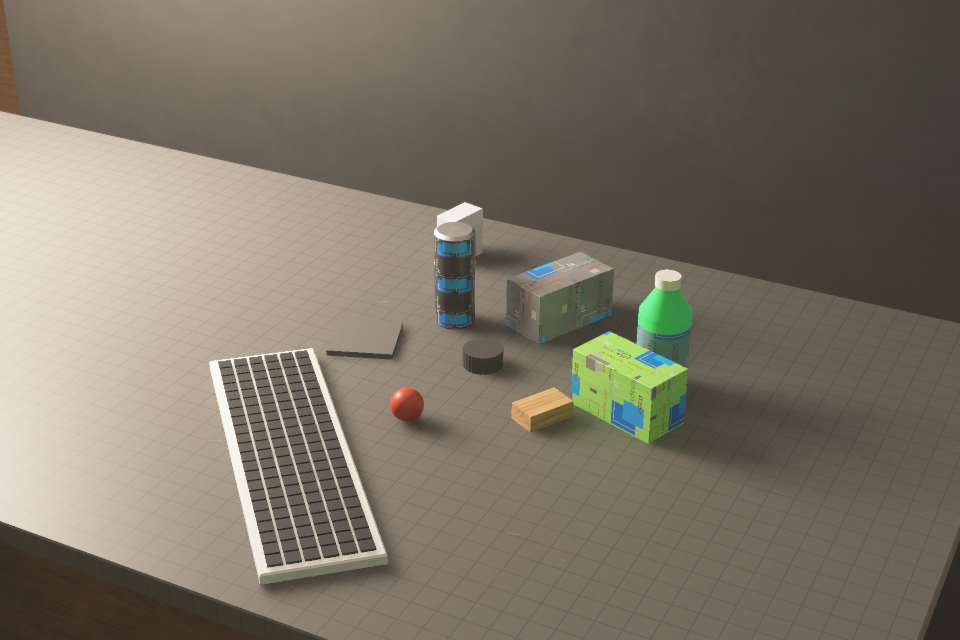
How far back is the spot at pixel (x=26, y=603) relative to the cap at pixel (x=482, y=356), as seen by the camera? Use a full sentence.

Along the viewing axis, the spot at pixel (x=26, y=603) lies beyond the cap at pixel (x=482, y=356) by 1.05 m.

Please estimate how far the tile at pixel (x=364, y=338) lies from the block at pixel (x=542, y=409). Use a full sentence.

The estimated distance from the block at pixel (x=542, y=409) to the tile at pixel (x=364, y=338) is 0.29 m.

Please compare the block at pixel (x=542, y=409) and the spot at pixel (x=453, y=639) and say which is nearer to the camera. Use a full sentence.

Of the block at pixel (x=542, y=409) and the spot at pixel (x=453, y=639), the one in front from the camera's view is the spot at pixel (x=453, y=639).

So how far is the box at pixel (x=559, y=297) from the cap at pixel (x=482, y=356)? Use a full sentence.

In the real scene, the box at pixel (x=559, y=297) and the cap at pixel (x=482, y=356) are separated by 0.14 m, point to point.

